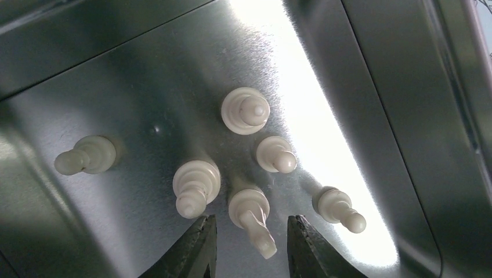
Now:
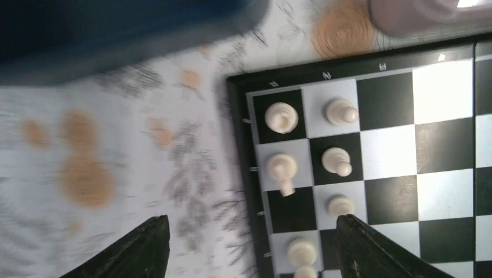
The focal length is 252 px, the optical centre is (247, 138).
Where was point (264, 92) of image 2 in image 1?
out of view
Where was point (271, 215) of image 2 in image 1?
out of view
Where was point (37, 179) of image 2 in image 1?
out of view
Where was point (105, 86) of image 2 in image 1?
out of view
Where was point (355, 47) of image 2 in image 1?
out of view
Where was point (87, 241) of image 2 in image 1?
out of view
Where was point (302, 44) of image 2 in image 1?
out of view
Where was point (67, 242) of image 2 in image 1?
out of view
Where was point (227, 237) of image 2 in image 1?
out of view
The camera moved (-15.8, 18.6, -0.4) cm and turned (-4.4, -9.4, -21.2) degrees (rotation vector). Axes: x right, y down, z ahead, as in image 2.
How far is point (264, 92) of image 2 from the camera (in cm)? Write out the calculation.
In image 1: out of view, so can't triangulate
Depth by eye ≈ 15.4 cm
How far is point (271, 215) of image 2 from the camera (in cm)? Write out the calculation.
In image 1: out of view, so can't triangulate
Depth by eye ≈ 17.0 cm
